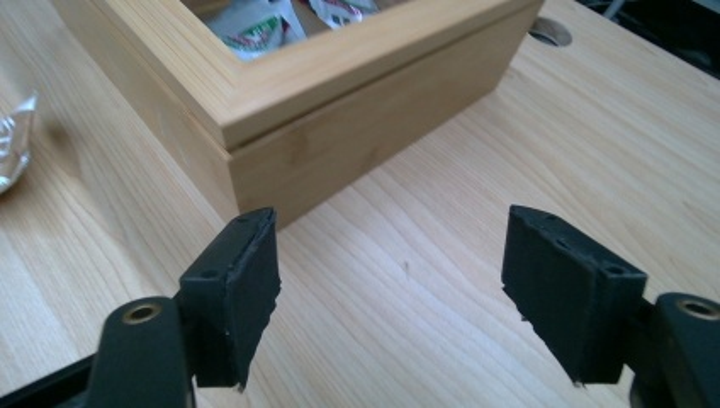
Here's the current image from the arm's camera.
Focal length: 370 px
(1) How far from the bench at (428, 249) is the spot at pixel (649, 264) in millimetres?
Solution: The actual distance between the spot at pixel (649, 264) and the bench at (428, 249) is close to 140 mm.
(2) In the actual world, the spot at pixel (401, 80) is how far from the spot at pixel (209, 199) in millimetres?
Solution: Between the spot at pixel (401, 80) and the spot at pixel (209, 199), the distance is 116 mm.
(3) How far does the spot at pixel (109, 277) lie from the point of view of this shot in millimetres?
Solution: From the viewpoint of this photo, the spot at pixel (109, 277) is 173 mm away.
(4) Is the spot at pixel (401, 80) further back in the scene than the bench at (428, 249)? Return a boolean.
Solution: False
(5) Can you tell how far the spot at pixel (649, 264) is from the camera in millimetres?
Solution: Measured from the camera, the spot at pixel (649, 264) is 224 mm away.
(6) distance from camera to the spot at pixel (369, 259) in millimetres?
Solution: The distance between the lens and the spot at pixel (369, 259) is 198 mm.
(7) Can you tell if the spot at pixel (209, 199) is more than 80 mm away from the camera? Return a boolean.
Solution: True
